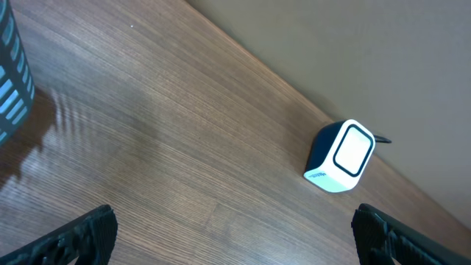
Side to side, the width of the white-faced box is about 10.3 centimeters.
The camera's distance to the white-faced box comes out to 42.5 centimeters.
